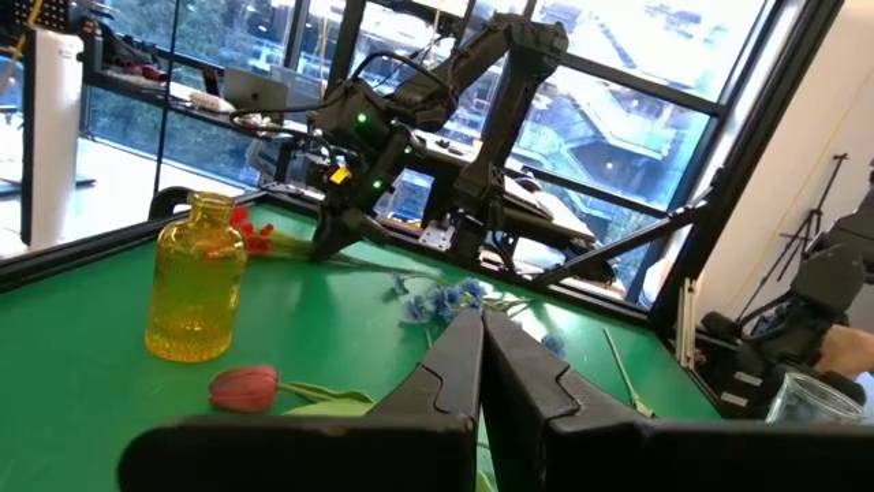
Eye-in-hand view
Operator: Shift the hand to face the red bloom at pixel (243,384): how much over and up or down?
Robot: 0.153 m left, 0.144 m down
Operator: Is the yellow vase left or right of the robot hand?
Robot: left
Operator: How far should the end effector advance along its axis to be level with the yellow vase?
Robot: roughly 0.211 m
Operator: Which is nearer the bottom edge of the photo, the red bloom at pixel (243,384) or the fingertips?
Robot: the red bloom at pixel (243,384)
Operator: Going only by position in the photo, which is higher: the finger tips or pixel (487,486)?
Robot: the finger tips
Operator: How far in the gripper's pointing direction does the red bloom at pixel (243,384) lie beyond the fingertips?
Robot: roughly 0.170 m
